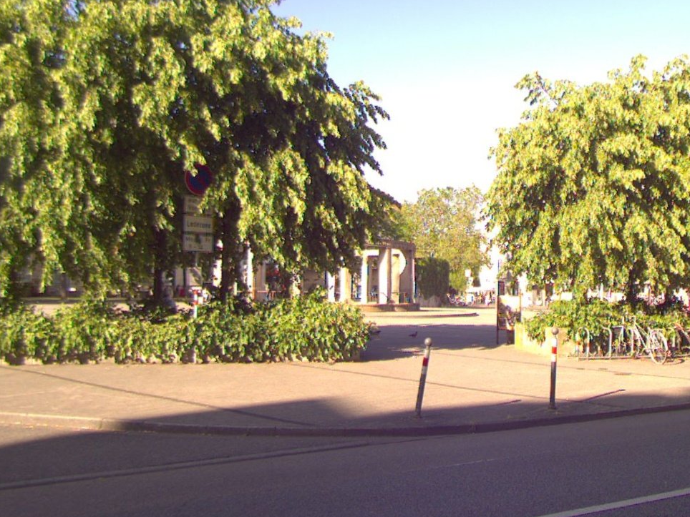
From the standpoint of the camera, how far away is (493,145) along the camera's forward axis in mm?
17386

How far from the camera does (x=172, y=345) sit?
1414 cm

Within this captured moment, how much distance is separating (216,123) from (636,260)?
953 centimetres

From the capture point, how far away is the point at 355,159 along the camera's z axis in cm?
1590

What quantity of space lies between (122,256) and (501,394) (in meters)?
8.10

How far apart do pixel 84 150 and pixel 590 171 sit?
1037cm

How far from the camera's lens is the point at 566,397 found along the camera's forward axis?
9707 millimetres

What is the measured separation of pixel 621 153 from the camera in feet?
50.7

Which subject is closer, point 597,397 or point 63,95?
point 597,397

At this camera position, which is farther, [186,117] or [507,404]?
[186,117]

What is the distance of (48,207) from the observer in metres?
12.9

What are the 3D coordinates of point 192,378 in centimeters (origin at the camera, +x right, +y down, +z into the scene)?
(-231, 180, 1141)

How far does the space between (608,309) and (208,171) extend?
9.15 metres

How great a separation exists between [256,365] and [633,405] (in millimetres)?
6786

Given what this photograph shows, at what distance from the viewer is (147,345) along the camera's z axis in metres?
13.9

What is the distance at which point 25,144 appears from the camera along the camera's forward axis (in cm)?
1271

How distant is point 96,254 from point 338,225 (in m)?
4.32

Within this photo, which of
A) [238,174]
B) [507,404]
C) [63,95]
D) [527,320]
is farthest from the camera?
[527,320]

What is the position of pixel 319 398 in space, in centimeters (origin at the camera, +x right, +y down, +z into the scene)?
(-32, 181, 958)

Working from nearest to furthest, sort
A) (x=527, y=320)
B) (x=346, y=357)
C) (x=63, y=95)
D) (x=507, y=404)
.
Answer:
(x=507, y=404) → (x=63, y=95) → (x=346, y=357) → (x=527, y=320)

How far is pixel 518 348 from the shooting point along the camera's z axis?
1590cm

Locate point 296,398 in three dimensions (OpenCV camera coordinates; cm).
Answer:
(-61, 179, 950)

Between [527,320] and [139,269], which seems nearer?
[139,269]
